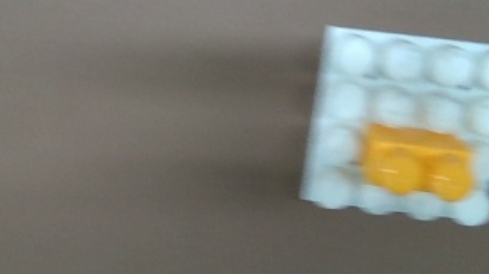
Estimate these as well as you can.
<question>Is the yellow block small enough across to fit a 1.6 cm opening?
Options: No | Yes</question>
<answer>No</answer>
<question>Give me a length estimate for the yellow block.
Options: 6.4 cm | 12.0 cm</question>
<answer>6.4 cm</answer>
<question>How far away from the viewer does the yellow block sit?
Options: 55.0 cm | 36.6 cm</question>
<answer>36.6 cm</answer>
